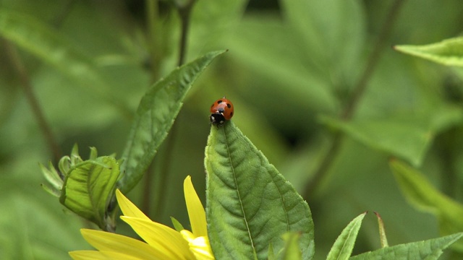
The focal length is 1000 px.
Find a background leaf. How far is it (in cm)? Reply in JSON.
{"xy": [157, 119], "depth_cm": 25.5}
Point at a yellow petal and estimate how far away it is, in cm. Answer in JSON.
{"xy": [194, 209], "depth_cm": 23.5}
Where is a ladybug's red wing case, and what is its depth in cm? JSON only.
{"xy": [221, 111], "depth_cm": 25.0}
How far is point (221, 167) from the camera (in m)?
0.227
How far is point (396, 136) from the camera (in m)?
0.363
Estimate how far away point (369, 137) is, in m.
0.352
